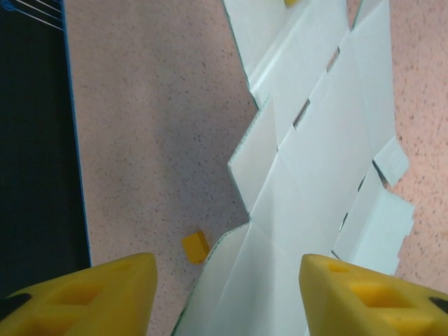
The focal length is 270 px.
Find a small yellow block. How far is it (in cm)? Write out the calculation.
Position in the image: (197, 248)
Edges: (185, 253), (207, 243)
Span in pixels = √((207 - 185)² + (253 - 243)²) = 24 px
Real span ≈ 3.6 cm
Depth = focal length · real span / span in pixels = 270 · 3.6 / 24 = 40.5 cm
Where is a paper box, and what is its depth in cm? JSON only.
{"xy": [310, 162], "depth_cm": 16.7}
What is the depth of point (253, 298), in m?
0.13
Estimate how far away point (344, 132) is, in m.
0.20
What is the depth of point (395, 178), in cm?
28.4
